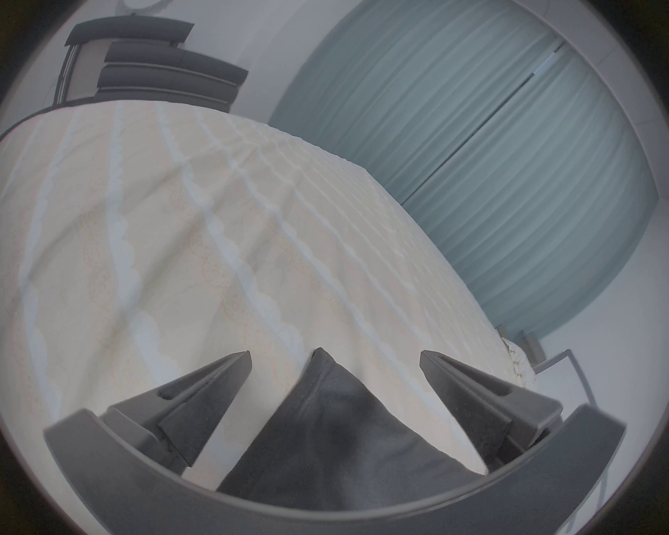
Depth order question: does the spot at pixel (x=201, y=313) come after the spot at pixel (x=430, y=129) going away from the camera?
A. No
B. Yes
A.
Can you tell how far the spot at pixel (x=310, y=315) is from the camera?
A. 9.3 cm
B. 14.4 cm
B.
Give the depth of the spot at pixel (x=456, y=196) relative to the camera.
A. 250.9 cm
B. 104.7 cm
C. 67.7 cm
D. 162.1 cm
B.
Find the depth of the spot at pixel (x=300, y=298).
A. 7.9 cm
B. 28.0 cm
C. 14.8 cm
C.
Find the distance between the spot at pixel (x=286, y=184) and the camera.
A. 25.6 cm
B. 51.3 cm
C. 102.8 cm
A.
The spot at pixel (x=450, y=207) is how far from the camera?
A. 158.0 cm
B. 109.4 cm
B.
Kindly provide the distance between the spot at pixel (x=201, y=313) and the spot at pixel (x=310, y=315).
A. 14.4 cm
B. 8.1 cm
C. 25.5 cm
B.
